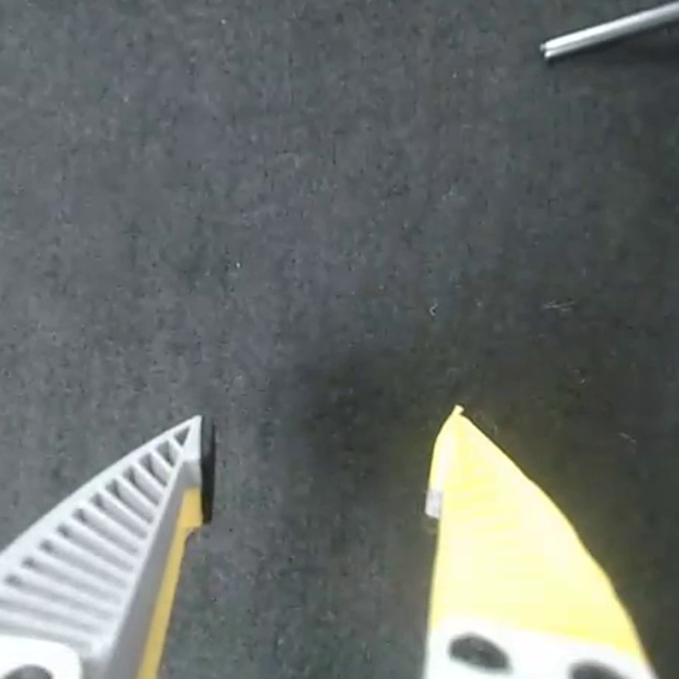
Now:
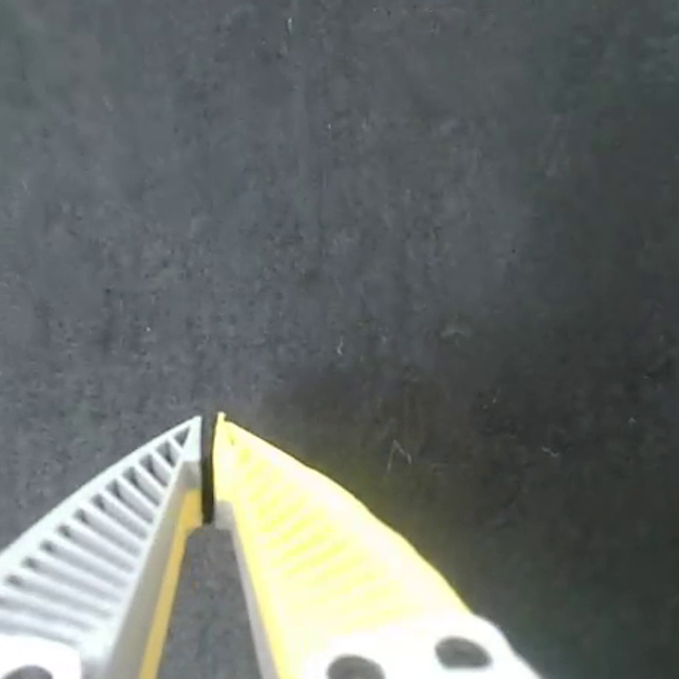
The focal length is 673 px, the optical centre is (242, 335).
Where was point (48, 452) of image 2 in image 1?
[123, 377]
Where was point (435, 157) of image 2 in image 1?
[560, 123]
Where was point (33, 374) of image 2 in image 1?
[115, 296]
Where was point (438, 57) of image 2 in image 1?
[579, 15]
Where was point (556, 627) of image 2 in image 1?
hidden
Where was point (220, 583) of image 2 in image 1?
[283, 526]
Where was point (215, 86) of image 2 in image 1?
[339, 15]
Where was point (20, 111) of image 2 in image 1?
[126, 16]
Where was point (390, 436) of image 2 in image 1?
[472, 404]
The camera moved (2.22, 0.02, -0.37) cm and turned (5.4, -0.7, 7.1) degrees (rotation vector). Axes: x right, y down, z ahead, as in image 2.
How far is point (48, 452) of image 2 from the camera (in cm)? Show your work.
Match in image 1: (123, 377)
Lens distortion: small
With the camera's turn undone = (123, 377) rotated by (-5.4, 0.7, -7.1) degrees = (140, 455)
Parallax in x = 140 - 48 = 92 px
Pixels from centre = 140 - 242 = -102 px
Depth = (focal length * move right - pixels from centre * move ahead) / parallax = (673 * 2.22 - (-102) * (-0.37)) / 92 = (1494.06 - 37.74) / 92 = 1456.32 / 92 = 15.8 cm
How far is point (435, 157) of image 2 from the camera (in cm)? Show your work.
Match in image 1: (560, 123)
Lens distortion: small
With the camera's turn undone = (560, 123) rotated by (-5.4, 0.7, -7.1) degrees = (537, 153)
Parallax in x = 537 - 435 = 102 px
Pixels from centre = 537 - 242 = 295 px
Depth = (focal length * move right - pixels from centre * move ahead) / parallax = (673 * 2.22 - 295 * (-0.37)) / 102 = (1494.06 - (-109.15)) / 102 = 1603.21 / 102 = 15.7 cm
